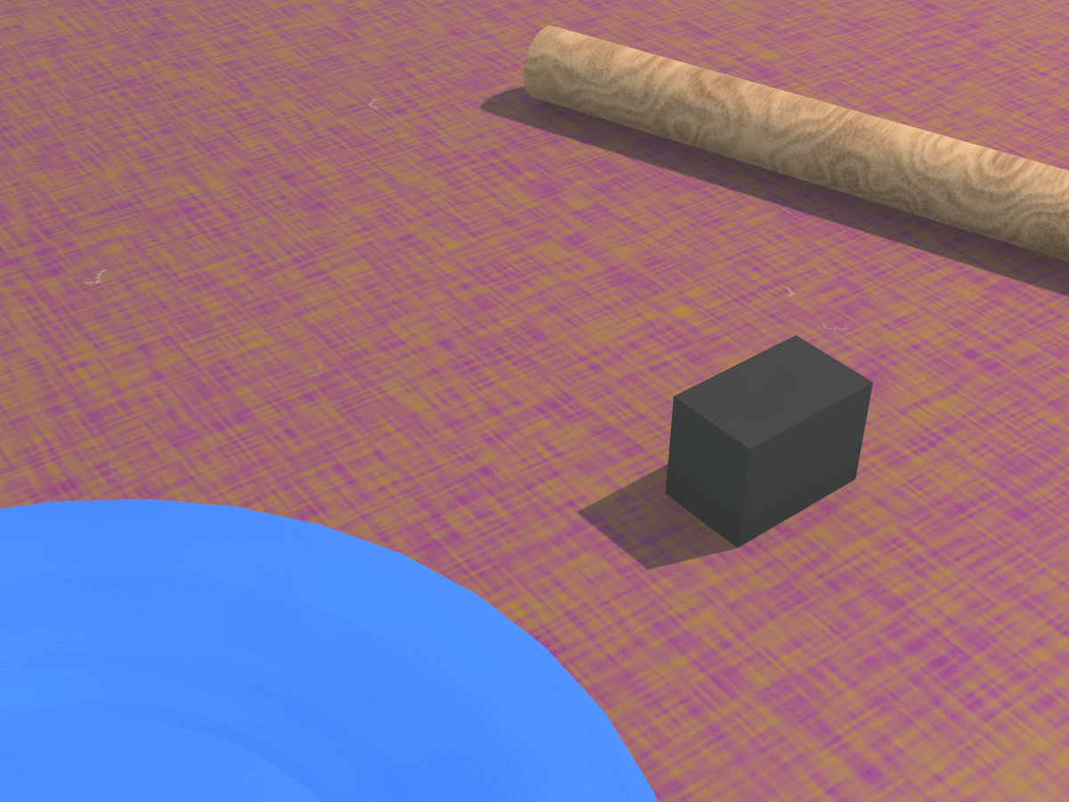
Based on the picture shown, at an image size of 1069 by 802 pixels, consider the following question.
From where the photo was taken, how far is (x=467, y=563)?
34.1cm

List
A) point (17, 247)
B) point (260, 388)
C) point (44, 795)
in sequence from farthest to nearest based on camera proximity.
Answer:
point (17, 247) > point (260, 388) > point (44, 795)

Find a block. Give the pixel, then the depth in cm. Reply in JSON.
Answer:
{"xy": [766, 438], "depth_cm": 33.2}

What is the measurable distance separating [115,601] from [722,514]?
13.3cm

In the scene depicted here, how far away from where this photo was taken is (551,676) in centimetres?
29.1

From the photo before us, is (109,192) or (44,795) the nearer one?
(44,795)

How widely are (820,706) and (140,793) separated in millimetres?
134

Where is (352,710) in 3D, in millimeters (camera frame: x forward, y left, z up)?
(294, 35, -60)

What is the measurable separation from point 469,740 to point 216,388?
145 millimetres

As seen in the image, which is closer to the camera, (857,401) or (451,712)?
(451,712)

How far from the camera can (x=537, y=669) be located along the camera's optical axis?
0.292 meters

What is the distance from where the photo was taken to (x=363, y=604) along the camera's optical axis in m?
0.310

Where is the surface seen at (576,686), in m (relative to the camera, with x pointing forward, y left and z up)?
(0.289, -0.008, -0.054)

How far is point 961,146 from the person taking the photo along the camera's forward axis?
1.474 feet

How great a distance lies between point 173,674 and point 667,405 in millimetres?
145

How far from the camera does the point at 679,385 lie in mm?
396

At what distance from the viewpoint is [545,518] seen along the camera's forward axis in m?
0.354

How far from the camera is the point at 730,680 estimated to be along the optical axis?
1.032 ft
